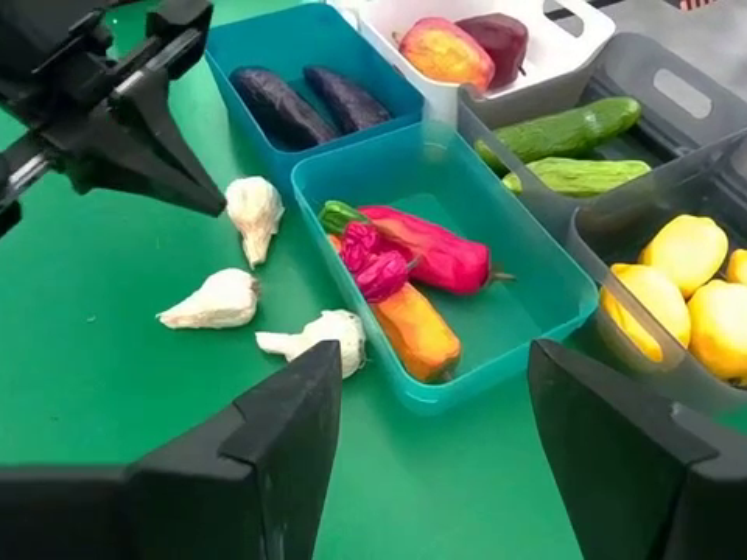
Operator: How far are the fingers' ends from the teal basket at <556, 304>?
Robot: about 0.24 metres
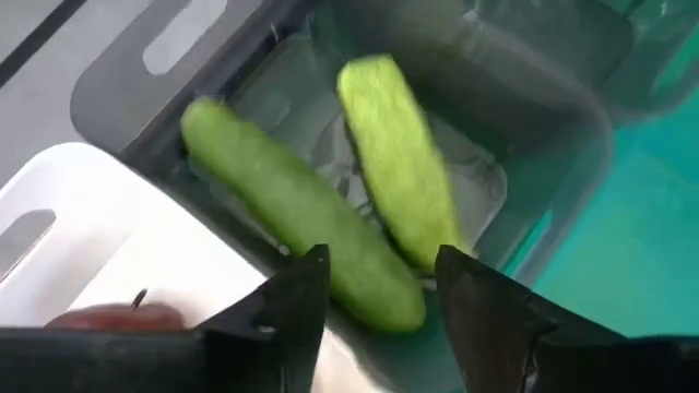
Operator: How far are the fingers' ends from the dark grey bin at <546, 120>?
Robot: about 0.11 metres
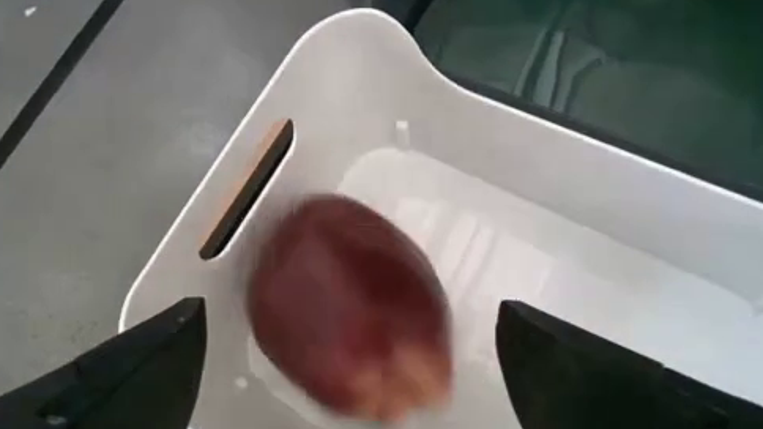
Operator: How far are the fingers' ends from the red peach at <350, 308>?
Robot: about 0.05 metres
